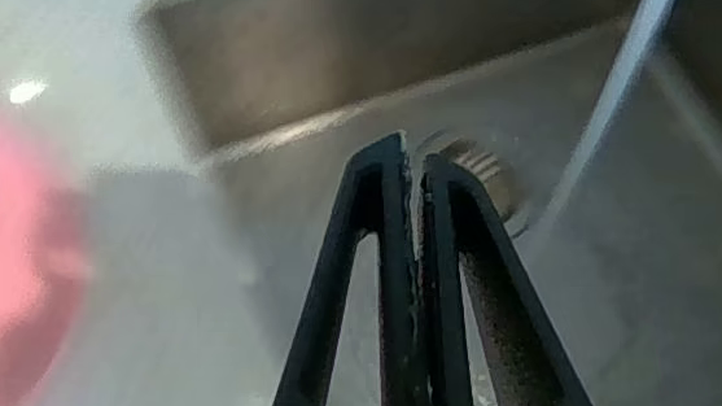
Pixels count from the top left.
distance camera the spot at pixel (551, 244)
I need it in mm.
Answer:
769 millimeters
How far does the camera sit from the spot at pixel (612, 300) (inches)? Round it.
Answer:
30 inches
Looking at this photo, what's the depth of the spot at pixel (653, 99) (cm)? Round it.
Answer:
85 centimeters
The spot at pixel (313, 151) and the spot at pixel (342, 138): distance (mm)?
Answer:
31 millimeters
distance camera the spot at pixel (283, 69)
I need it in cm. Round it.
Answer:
69 centimeters
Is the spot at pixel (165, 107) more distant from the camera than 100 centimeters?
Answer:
nope
